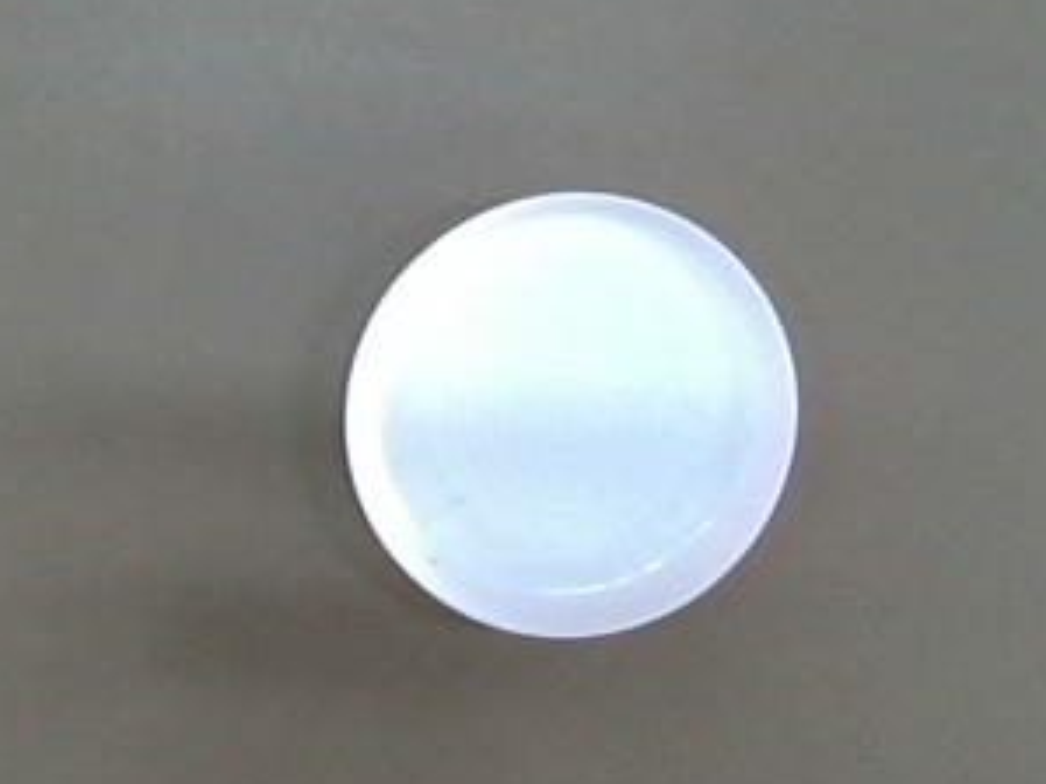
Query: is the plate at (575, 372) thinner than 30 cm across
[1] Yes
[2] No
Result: [1]
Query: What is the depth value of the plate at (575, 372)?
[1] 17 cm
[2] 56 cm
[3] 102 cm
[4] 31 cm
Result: [2]
